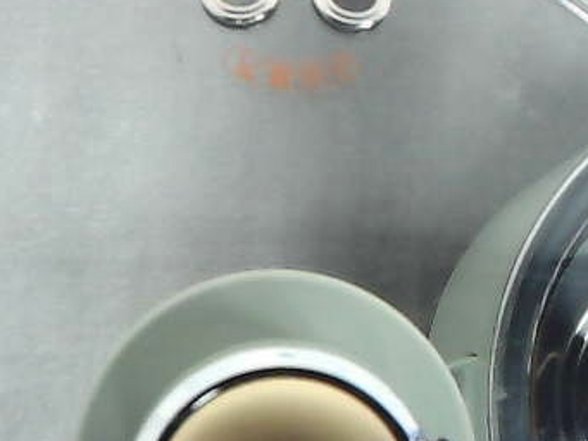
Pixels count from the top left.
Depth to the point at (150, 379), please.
approximately 12.5 cm

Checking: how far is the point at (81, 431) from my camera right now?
approximately 13.0 cm

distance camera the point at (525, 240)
approximately 26.8 cm

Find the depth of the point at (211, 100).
approximately 43.0 cm

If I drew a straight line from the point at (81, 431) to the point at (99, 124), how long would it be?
approximately 31.9 cm

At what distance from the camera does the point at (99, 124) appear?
approximately 42.9 cm

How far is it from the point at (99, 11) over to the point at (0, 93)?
approximately 7.0 cm

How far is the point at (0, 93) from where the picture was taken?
approximately 43.4 cm

